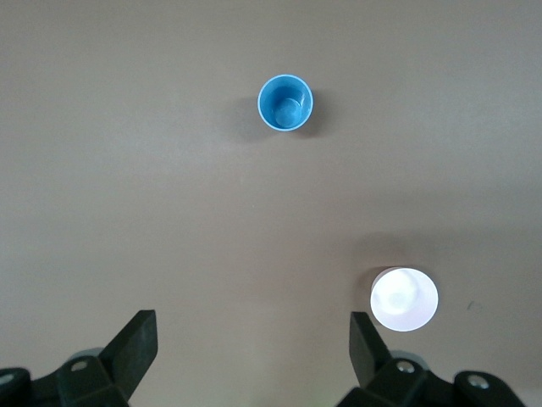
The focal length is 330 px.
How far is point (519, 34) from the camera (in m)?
0.542
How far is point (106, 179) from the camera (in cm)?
61.7
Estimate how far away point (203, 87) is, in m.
0.585
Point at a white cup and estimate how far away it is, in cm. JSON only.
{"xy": [405, 299], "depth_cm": 60.8}
